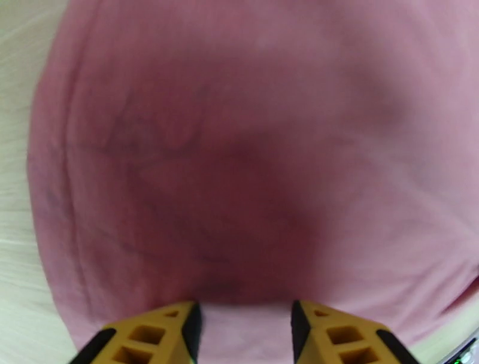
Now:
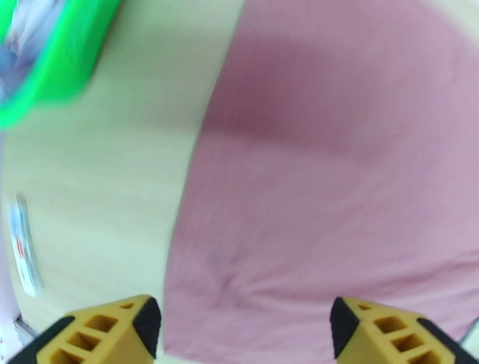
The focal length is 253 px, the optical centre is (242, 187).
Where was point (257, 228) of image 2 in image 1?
[64, 279]
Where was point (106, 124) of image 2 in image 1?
out of view
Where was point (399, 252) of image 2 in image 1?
[387, 274]
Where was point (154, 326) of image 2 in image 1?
on the gripper
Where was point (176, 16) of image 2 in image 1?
out of view
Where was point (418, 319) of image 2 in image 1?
on the gripper
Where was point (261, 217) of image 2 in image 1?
[59, 259]
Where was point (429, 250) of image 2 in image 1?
[441, 250]
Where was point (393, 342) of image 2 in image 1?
on the gripper
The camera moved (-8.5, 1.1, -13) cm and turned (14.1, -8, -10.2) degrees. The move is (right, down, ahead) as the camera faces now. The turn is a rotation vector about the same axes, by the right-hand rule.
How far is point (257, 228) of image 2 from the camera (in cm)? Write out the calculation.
Same point in image 1: (64, 279)
Lens distortion: too large to triangulate
Estimated depth ~ 21.0 cm
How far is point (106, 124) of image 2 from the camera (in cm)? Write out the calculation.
Same point in image 1: out of view, so can't triangulate
Estimated depth ~ 21.1 cm
